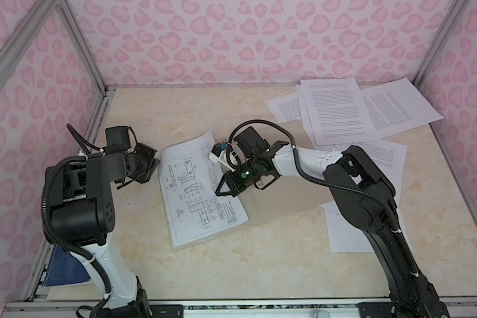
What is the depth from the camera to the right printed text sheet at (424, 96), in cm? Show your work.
Real size ≈ 20.4 cm
Edge pixels: (405, 76), (444, 117)
Size in the image = sqrt((444 - 405)^2 + (117 - 76)^2) = 57 px
Focal length ≈ 330 px
Depth = focal length * real size / size in the image = 330 * 20.4 / 57 = 118.1 cm
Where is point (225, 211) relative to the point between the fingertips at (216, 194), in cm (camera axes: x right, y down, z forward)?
2.6, 4.1, -2.2
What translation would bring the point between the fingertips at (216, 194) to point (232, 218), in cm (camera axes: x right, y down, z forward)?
4.7, 5.8, -3.7
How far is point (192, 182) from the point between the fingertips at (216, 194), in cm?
8.3
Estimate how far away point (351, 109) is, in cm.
115.5
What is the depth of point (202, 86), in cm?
124.8
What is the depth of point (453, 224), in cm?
90.0
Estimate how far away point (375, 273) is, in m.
0.829
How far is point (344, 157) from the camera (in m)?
0.630
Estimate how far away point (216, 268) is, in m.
0.832
